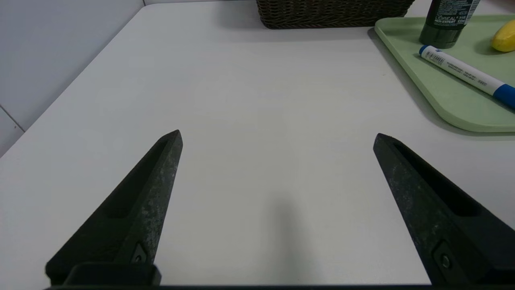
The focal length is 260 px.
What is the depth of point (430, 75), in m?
0.313
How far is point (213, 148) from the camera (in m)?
0.243
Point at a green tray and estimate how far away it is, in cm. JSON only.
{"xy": [467, 108], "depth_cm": 26.6}
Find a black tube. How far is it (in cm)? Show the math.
Position in the image: (449, 14)
Edge pixels: (427, 13), (463, 26)
Size in pixels = √((463 − 427)² + (26 − 13)²) = 38 px
Actual size ≈ 4.8 cm
Distance = focal length × actual size ÷ size in pixels = 260 × 4.8 ÷ 38 = 32.8 cm
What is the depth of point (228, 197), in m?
0.204
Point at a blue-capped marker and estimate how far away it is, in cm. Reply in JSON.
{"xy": [499, 90], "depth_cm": 26.7}
